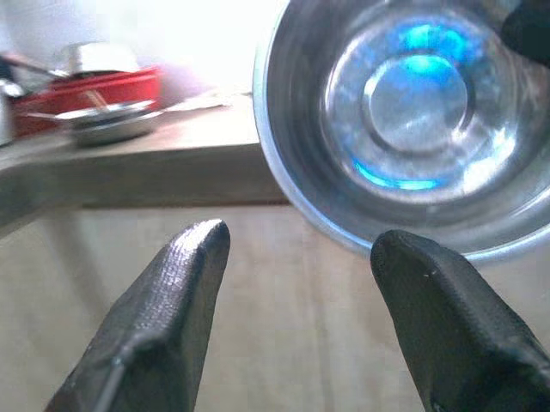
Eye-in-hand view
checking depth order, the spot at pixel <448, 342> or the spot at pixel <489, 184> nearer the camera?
the spot at pixel <448, 342>
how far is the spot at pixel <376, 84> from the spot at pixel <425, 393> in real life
approximately 17.0cm
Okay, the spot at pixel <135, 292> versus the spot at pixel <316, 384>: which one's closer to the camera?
the spot at pixel <135, 292>
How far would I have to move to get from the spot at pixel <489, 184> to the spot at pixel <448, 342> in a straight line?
approximately 13.9cm
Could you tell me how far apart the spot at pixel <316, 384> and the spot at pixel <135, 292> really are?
approximately 60.3cm
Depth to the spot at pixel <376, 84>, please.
approximately 20.1cm
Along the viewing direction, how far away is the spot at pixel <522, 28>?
approximately 15.4cm
